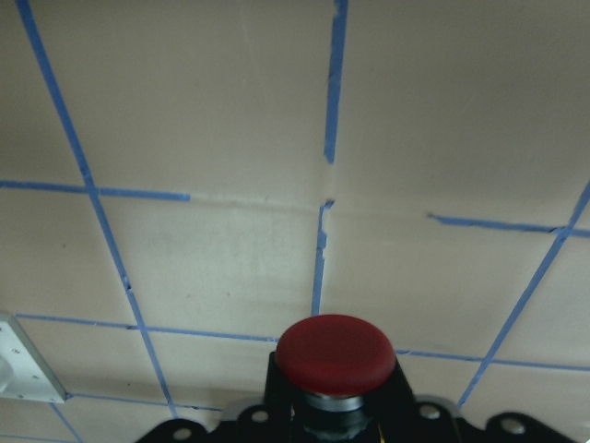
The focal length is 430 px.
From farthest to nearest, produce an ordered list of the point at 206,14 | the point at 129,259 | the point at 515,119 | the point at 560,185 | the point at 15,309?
1. the point at 15,309
2. the point at 129,259
3. the point at 560,185
4. the point at 515,119
5. the point at 206,14

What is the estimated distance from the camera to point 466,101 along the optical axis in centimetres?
33.9

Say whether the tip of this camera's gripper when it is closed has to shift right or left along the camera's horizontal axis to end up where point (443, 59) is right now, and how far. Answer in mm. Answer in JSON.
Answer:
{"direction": "right", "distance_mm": 97}

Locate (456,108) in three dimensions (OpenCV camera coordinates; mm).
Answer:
(127, -90, 344)

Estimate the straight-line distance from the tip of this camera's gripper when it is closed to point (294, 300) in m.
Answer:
0.376

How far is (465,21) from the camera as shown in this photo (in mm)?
300

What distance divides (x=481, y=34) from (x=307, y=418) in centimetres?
29.0

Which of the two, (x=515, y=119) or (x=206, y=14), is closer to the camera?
(x=206, y=14)

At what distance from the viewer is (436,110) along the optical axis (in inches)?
13.62

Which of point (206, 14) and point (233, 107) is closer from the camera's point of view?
point (206, 14)

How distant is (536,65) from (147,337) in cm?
57.9

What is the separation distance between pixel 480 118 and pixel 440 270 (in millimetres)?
186

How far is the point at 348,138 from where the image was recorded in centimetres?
37.2

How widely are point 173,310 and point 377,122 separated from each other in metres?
0.378

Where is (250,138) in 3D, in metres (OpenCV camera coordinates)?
(-0.044, -0.073, 0.382)

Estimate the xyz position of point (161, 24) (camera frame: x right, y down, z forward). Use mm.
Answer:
(-104, -148, 321)

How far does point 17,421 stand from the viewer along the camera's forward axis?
92.3 centimetres

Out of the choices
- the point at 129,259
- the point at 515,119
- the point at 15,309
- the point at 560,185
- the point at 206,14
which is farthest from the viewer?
the point at 15,309

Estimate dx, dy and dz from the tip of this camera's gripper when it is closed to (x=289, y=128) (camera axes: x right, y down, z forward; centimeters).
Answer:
(-2.0, -13.8, 21.1)

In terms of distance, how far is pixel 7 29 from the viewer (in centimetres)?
33.6

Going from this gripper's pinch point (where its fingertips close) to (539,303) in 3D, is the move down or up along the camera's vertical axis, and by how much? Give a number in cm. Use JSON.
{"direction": "down", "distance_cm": 3.7}

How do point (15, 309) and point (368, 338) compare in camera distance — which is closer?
point (368, 338)

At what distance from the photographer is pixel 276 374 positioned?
138 mm

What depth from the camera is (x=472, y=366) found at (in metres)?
0.594

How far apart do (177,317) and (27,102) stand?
324mm

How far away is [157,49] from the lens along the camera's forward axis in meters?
0.335

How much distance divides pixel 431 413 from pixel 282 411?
0.130 ft
